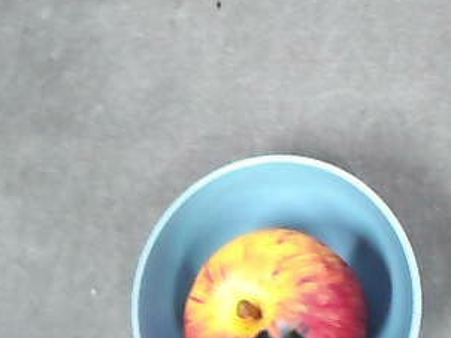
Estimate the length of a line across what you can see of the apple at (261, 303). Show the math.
True size ≈ 7.4 cm
Opposite edges: (183, 309), (364, 297)
Size in pixels = √((364 − 183)² + (309 − 297)²) = 181 px
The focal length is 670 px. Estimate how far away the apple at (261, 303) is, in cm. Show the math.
Depth = focal length × true size / size in pixels = 670 × 7.4 / 181 = 27.4 cm
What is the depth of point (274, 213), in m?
0.323
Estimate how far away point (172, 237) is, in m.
0.296
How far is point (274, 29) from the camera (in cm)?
35.6
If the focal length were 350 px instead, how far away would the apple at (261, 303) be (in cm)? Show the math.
Depth = focal length × true size / size in pixels = 350 × 7.4 / 181 = 14.3 cm
